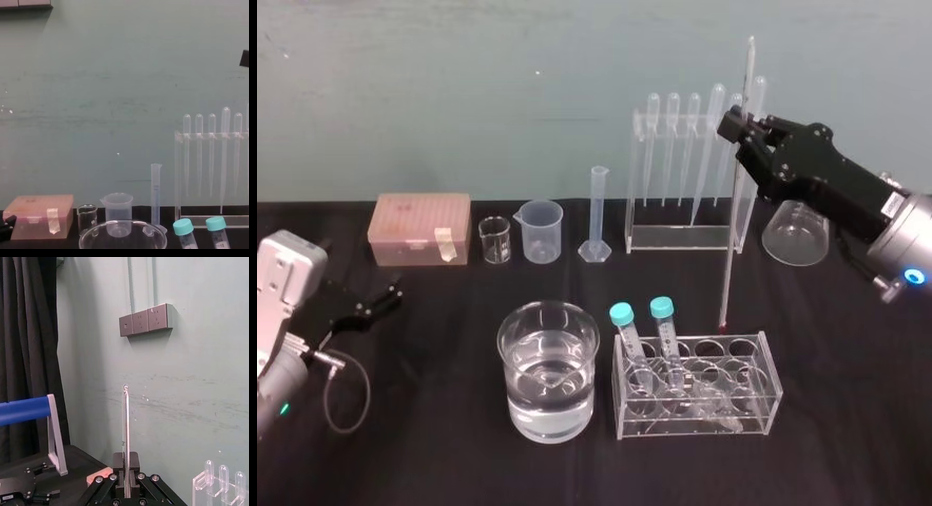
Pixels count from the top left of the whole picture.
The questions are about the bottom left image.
### Relative to the camera, is the spot at pixel (38, 357) nearer than the spot at pixel (61, 264)? (yes/no)
Yes.

### Give the depth of the spot at pixel (208, 301) relative to the camera. No need to be exact.
67 centimetres.

### Checking: how far is the spot at pixel (79, 425) from my camera right now? No need to be exact.
148 centimetres.

### Guess how far the spot at pixel (233, 309) is from the lens. No need to be exact.
62 centimetres.

### Please compute the straight-line distance between the spot at pixel (20, 363) and the spot at pixel (208, 301). No need to be exact.
97 centimetres.

